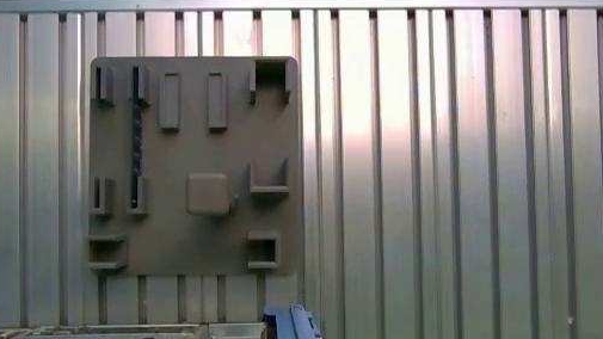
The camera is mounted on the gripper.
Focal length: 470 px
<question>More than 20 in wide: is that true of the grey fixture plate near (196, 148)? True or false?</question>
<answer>false</answer>
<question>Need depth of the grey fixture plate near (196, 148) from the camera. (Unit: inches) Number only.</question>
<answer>18.2</answer>
